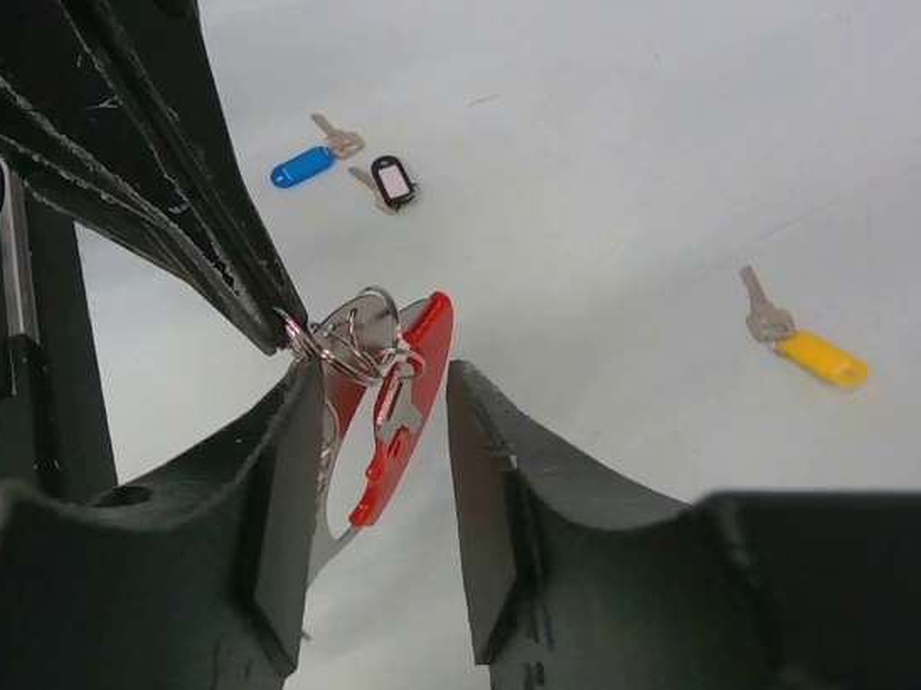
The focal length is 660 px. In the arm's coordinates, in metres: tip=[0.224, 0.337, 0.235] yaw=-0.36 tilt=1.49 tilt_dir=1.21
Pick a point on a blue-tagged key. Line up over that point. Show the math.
Blue-tagged key: pixel (317, 160)
Where the gripper would land: (410, 578)
Error right in the image ≈ -0.061 m
Error up in the image ≈ 0.278 m
Image right, in the arm's axes = (cos(yaw), sin(yaw)) = (cos(-0.36), sin(-0.36)) = (0.936, -0.352)
Image up, in the arm's axes = (-sin(yaw), cos(yaw)) = (0.352, 0.936)
Move = error right · image right + error up · image up = -0.061 · (0.936, -0.352) + 0.278 · (0.352, 0.936) = (0.041, 0.282) m
Goal = tip + move = (0.224, 0.337) + (0.041, 0.282) = (0.265, 0.619) m
Distance to move = √(0.041² + 0.282²) = 0.285 m
Lined up before the move (within 0.02 m)? 0.285 ≥ 0.02, so no
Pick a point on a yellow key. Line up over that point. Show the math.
Yellow key: pixel (829, 362)
Where the gripper would land: (410, 578)
Error right in the image ≈ 0.233 m
Error up in the image ≈ 0.104 m
Image right, in the arm's axes = (cos(yaw), sin(yaw)) = (cos(-0.36), sin(-0.36)) = (0.936, -0.352)
Image up, in the arm's axes = (-sin(yaw), cos(yaw)) = (0.352, 0.936)
Move = error right · image right + error up · image up = 0.233 · (0.936, -0.352) + 0.104 · (0.352, 0.936) = (0.255, 0.015) m
Goal = tip + move = (0.224, 0.337) + (0.255, 0.015) = (0.479, 0.352) m
Distance to move = √(0.255² + 0.015²) = 0.255 m
Lined up before the move (within 0.02 m)? 0.255 ≥ 0.02, so no
